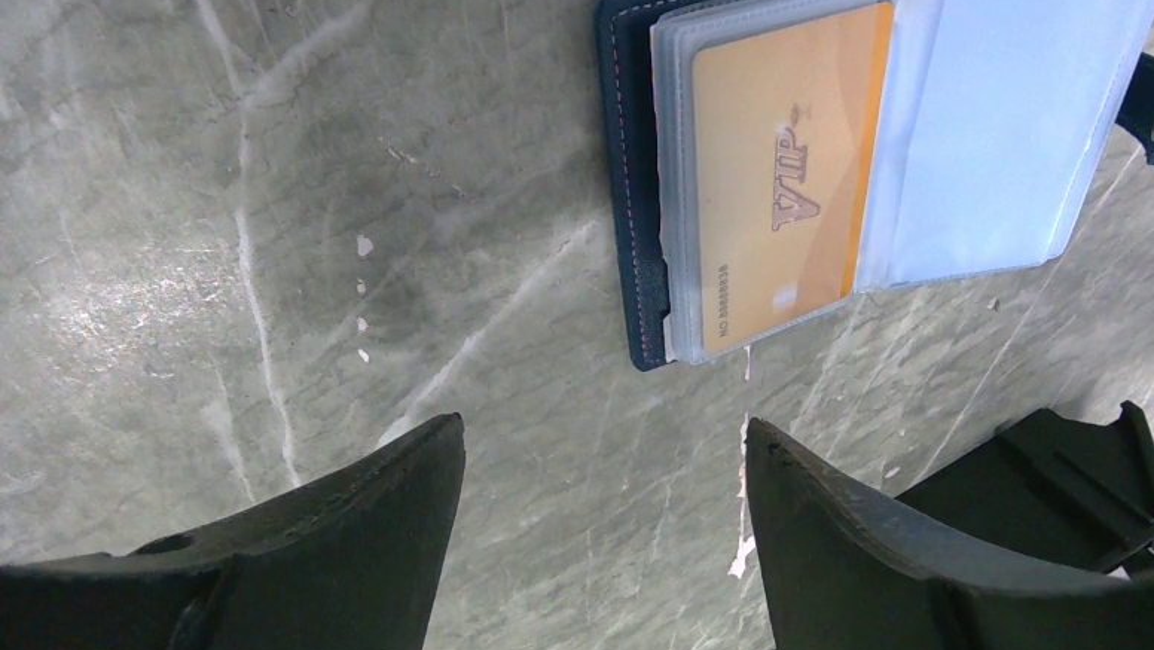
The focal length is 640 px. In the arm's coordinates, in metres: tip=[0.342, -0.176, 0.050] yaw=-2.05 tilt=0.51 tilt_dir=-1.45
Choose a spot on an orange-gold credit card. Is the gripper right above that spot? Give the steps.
Orange-gold credit card: at (785, 82)
Spot straight below the gripper: (548, 340)
Error right in the picture ≈ 0.056 m
Error up in the picture ≈ 0.068 m
Picture right, in the arm's axes = (cos(yaw), sin(yaw)) = (cos(-2.05), sin(-2.05)) = (-0.461, -0.887)
Picture up, in the arm's axes = (-sin(yaw), cos(yaw)) = (0.887, -0.461)
Move = error right · picture right + error up · picture up = 0.056 · (-0.461, -0.887) + 0.068 · (0.887, -0.461) = (0.035, -0.081) m
Goal = tip + move = (0.342, -0.176) + (0.035, -0.081) = (0.377, -0.257) m
Distance to move = √(0.035² + (-0.081)²) = 0.088 m
Lined up (within 0.02 m)? 0.088 ≥ 0.02, so no
